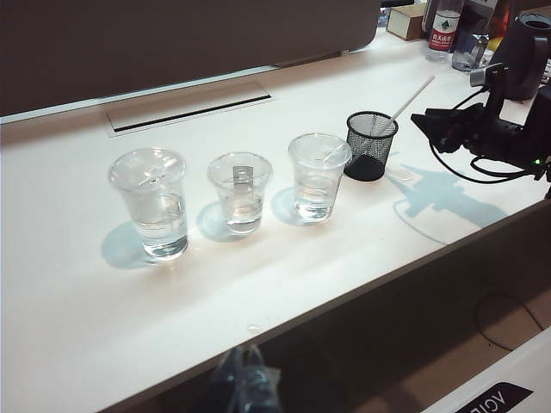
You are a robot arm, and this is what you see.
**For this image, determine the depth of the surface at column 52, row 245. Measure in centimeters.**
Roughly 60.0 cm

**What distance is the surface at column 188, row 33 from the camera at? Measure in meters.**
Roughly 0.911 m

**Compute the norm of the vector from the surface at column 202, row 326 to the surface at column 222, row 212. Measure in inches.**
Roughly 7.2 in

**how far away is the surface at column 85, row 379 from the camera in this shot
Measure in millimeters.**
Roughly 451 mm

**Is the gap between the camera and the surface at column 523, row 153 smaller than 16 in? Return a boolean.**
False

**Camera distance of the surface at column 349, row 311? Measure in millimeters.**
Roughly 1291 mm

